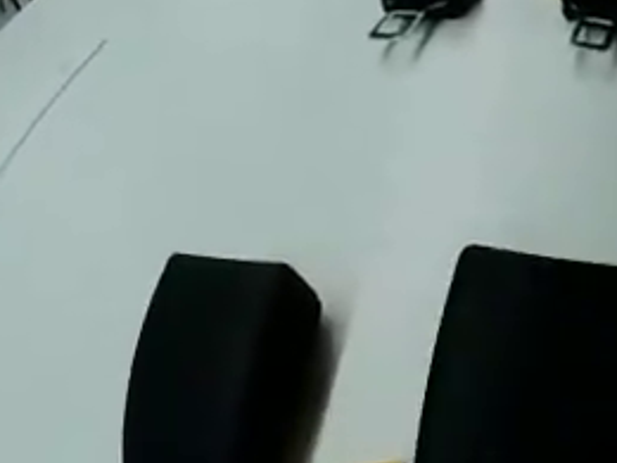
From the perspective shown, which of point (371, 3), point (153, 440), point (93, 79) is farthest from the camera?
point (93, 79)

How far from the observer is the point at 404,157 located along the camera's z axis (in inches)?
7.84

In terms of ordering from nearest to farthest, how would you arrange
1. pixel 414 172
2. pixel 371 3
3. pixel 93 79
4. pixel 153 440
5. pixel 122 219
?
1. pixel 153 440
2. pixel 414 172
3. pixel 122 219
4. pixel 371 3
5. pixel 93 79

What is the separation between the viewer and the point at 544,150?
176 mm

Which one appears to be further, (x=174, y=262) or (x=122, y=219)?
(x=122, y=219)

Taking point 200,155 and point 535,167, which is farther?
point 200,155

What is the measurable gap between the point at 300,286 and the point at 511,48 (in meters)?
0.163

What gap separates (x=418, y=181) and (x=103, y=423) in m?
0.158

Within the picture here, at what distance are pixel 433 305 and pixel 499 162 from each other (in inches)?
2.57

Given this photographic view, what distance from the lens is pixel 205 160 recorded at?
246mm

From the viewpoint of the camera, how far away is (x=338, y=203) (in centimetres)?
19.6

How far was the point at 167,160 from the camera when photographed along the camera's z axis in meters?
0.258

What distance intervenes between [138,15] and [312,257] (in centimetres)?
37.5

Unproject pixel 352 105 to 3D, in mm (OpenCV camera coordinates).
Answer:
(19, -59, 231)

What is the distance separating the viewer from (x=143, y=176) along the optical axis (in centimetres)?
25.8

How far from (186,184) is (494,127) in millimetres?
146

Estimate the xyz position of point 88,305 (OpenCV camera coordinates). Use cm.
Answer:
(-10.5, 3.3, 21.7)

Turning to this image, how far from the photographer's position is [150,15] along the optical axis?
42.5 centimetres

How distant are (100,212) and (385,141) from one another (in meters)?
0.156

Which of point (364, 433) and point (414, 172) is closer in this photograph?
point (364, 433)

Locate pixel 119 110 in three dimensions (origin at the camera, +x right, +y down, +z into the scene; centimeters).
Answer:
(-13.4, -7.6, 31.9)

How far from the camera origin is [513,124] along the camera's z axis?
7.46 inches

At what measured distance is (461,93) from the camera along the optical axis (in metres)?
0.212
